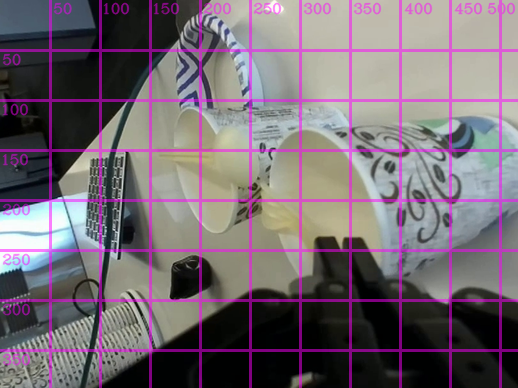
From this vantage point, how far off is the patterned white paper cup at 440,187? around 7.5 inches
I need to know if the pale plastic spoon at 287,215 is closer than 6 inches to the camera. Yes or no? no
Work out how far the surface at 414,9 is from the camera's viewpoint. around 11.3 inches
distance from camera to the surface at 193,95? around 20.8 inches
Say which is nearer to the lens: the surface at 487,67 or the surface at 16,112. the surface at 487,67
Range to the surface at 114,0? around 132.5 inches
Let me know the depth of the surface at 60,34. around 143.9 inches
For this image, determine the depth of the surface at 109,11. around 137.9 inches
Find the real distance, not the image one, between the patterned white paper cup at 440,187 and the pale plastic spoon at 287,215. around 3.0 inches
